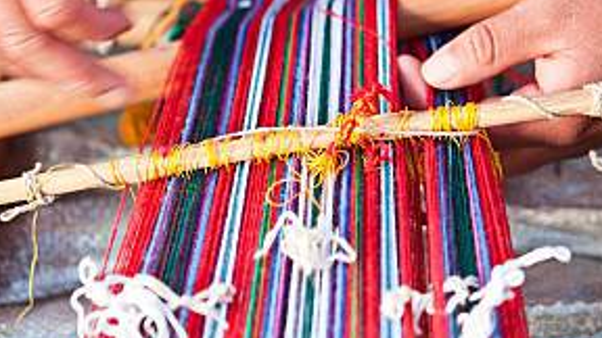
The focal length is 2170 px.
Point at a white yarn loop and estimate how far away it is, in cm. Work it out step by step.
Location: (473, 299)
Endpoints: (383, 316), (569, 259)
Apparent size = √((569 - 383)² + (316 - 259)²) = 195 px
Actual size ≈ 7.0 cm
Depth = focal length × actual size / apparent size = 2170 × 7.0 / 195 = 77.9 cm
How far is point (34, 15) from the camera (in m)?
0.899
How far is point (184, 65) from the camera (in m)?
0.947
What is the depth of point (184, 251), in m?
0.833
